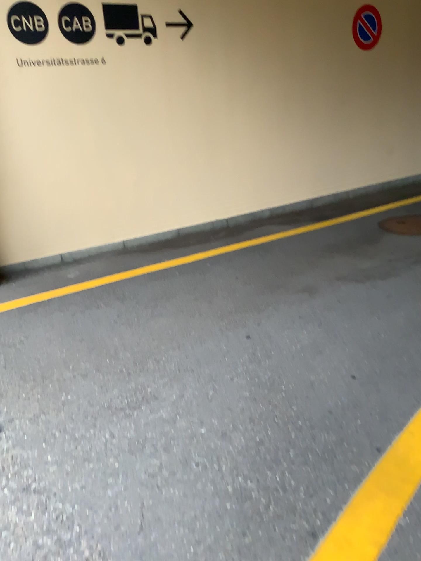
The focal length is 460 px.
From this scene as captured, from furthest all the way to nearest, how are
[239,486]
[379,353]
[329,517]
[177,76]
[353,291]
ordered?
[177,76] → [353,291] → [379,353] → [239,486] → [329,517]

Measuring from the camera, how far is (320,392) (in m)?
2.19

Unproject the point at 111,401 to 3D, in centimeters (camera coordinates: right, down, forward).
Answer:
(-48, 62, 226)

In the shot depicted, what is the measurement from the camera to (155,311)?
128 inches

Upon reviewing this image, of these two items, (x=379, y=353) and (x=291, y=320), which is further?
(x=291, y=320)

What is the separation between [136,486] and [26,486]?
43 centimetres

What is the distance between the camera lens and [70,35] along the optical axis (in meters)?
4.03

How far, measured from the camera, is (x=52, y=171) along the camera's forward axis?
4258 millimetres

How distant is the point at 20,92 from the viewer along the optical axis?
396cm

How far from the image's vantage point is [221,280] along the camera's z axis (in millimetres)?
3734

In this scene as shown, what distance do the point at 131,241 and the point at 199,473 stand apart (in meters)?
3.33

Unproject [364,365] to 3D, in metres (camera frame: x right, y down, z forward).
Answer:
(0.79, 0.47, 2.38)

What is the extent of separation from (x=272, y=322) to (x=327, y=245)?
5.75 feet

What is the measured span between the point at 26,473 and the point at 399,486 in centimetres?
141

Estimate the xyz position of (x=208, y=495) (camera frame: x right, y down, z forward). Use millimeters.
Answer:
(-4, 793, 1666)

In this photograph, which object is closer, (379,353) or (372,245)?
(379,353)

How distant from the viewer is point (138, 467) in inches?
72.0

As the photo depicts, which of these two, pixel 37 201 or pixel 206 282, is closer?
pixel 206 282

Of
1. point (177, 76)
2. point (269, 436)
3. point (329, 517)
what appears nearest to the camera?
point (329, 517)

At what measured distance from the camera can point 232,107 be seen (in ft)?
16.4

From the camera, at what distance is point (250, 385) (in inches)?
90.1

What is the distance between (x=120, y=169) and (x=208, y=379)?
9.34ft

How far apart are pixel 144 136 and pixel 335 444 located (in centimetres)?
363
